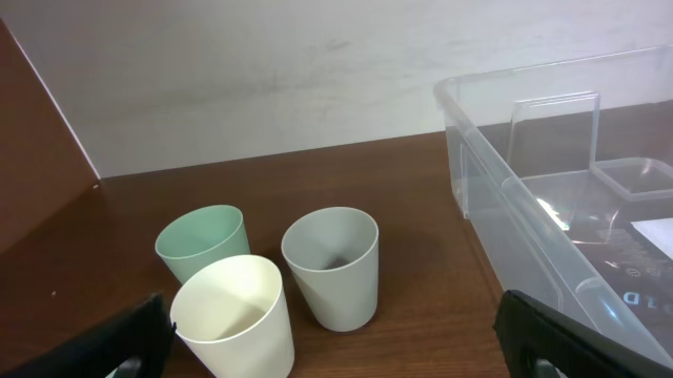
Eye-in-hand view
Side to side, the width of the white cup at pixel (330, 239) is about 0.064 m.
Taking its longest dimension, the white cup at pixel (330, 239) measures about 0.101 m.
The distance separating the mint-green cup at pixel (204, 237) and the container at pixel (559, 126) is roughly 0.416 m.
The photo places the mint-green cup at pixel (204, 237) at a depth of 0.345 m.
